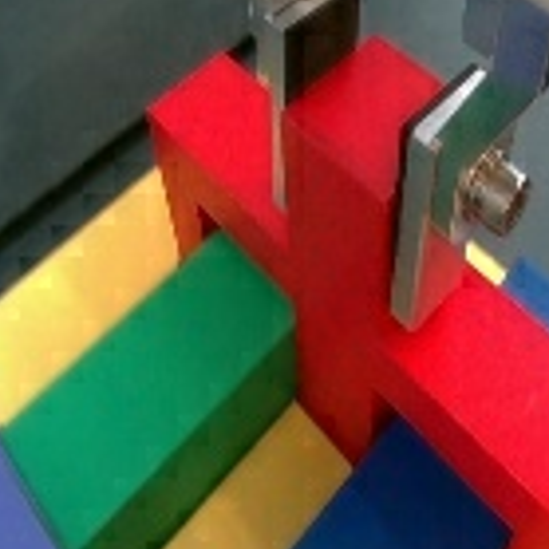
**Question:** Range to the spot at x=211, y=211?
1. 0.299m
2. 0.190m
**Answer:** 2.

**Question:** Looking at this photo, what's the depth of the spot at x=73, y=507?
1. 0.154m
2. 0.555m
3. 1.055m
4. 0.292m
**Answer:** 1.

**Question:** Please compute the straight-line distance between the spot at x=211, y=211 and the spot at x=507, y=503.
1. 0.235m
2. 0.107m
**Answer:** 2.

**Question:** Between the spot at x=471, y=475 and the spot at x=33, y=156, how far is it?
1. 0.258m
2. 0.166m
**Answer:** 1.

**Question:** How far from the camera would you say the spot at x=507, y=503 is?
1. 0.175m
2. 0.123m
**Answer:** 2.

**Question:** Between the spot at x=73, y=507 and the spot at x=25, y=519, how far is it?
1. 0.054m
2. 0.110m
**Answer:** 1.

